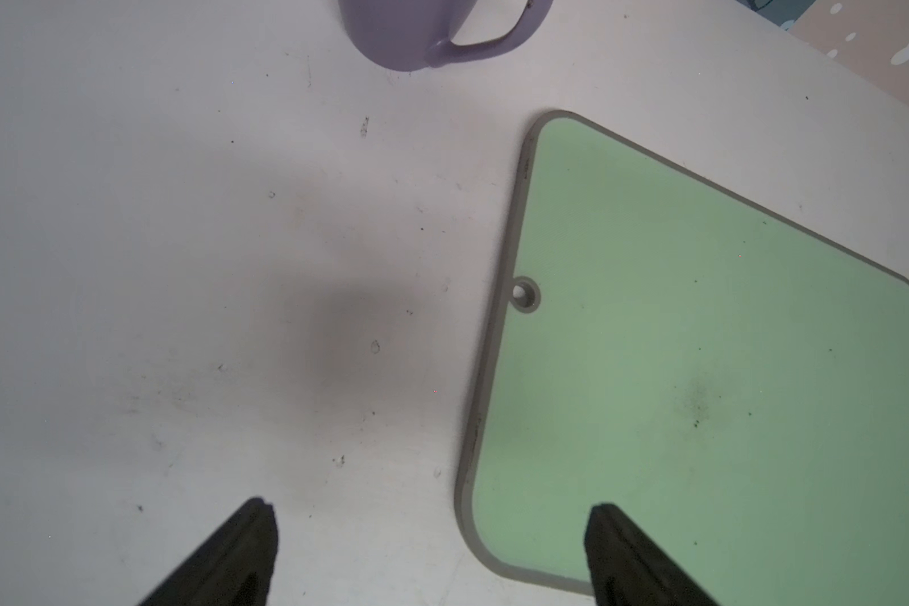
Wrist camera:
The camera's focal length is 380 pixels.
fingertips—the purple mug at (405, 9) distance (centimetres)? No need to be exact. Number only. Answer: 20
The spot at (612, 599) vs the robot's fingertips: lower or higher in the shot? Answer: lower
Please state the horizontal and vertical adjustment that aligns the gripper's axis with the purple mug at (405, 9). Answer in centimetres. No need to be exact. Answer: left: 1, then up: 12
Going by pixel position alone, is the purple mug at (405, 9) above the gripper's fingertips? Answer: yes
